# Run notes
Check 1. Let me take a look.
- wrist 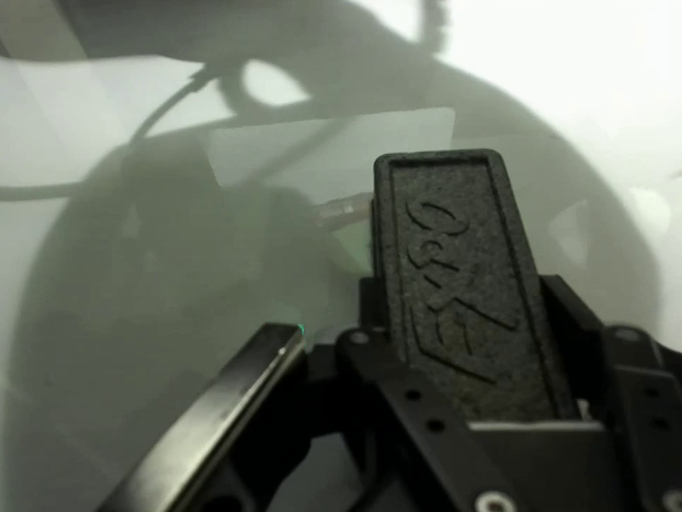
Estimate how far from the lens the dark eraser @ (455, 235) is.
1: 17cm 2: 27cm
1
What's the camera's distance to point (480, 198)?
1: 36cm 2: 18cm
2
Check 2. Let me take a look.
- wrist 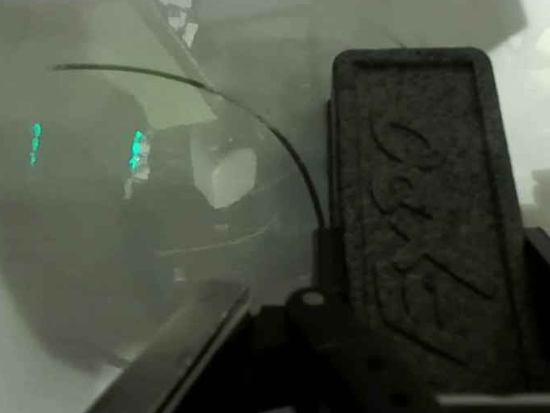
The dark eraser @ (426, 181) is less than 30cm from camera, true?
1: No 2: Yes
2
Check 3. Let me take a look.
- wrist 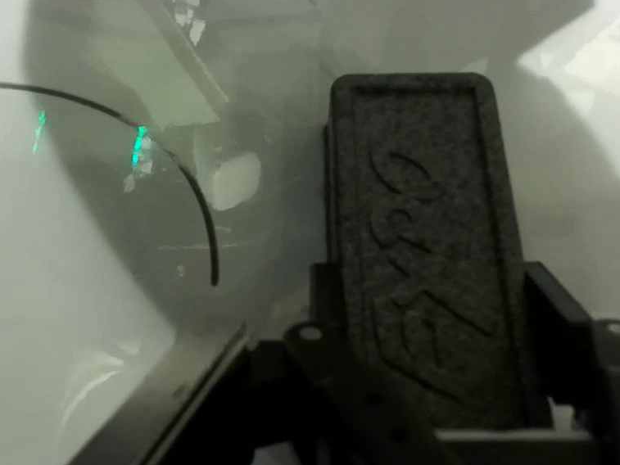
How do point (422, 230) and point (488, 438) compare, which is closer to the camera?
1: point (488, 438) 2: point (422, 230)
1
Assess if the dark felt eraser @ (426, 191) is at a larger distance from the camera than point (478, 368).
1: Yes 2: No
1
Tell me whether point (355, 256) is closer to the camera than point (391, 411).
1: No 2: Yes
1
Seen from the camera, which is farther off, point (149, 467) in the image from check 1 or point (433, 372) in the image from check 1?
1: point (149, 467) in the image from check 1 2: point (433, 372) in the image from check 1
2
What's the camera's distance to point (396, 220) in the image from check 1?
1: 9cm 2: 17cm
2
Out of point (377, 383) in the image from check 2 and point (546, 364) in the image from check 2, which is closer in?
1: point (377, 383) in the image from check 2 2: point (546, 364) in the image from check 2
1
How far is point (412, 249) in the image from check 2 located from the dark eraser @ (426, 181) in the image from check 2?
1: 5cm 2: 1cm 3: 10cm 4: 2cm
4
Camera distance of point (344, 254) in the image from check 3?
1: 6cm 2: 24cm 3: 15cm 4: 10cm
3
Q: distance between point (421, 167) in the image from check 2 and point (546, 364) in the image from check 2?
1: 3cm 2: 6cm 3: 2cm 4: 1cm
2
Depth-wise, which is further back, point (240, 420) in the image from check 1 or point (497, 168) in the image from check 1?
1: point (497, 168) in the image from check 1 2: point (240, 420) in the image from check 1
1
